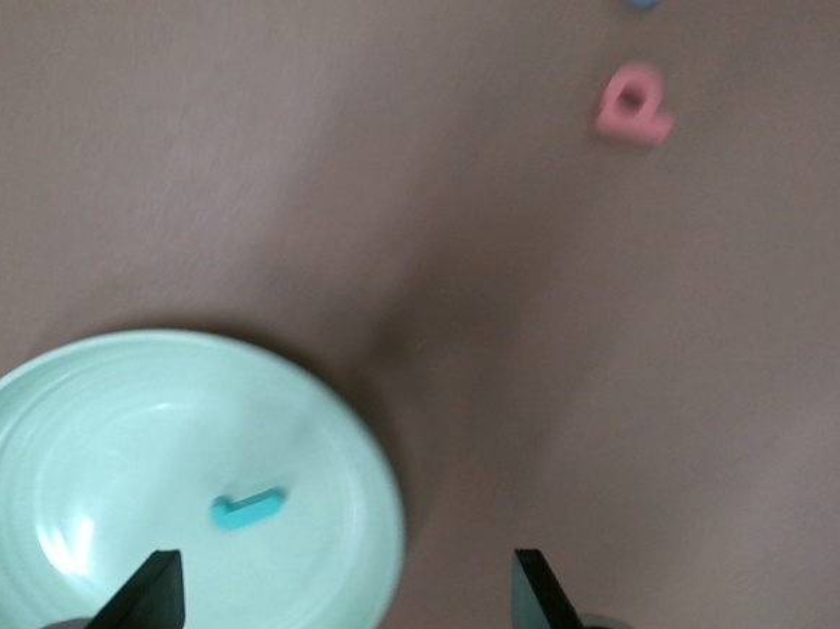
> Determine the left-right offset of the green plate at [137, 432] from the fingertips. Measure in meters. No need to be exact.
left 0.10 metres
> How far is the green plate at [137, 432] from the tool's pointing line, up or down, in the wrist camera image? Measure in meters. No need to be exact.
up 0.02 metres
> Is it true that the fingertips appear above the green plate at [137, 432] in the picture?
no
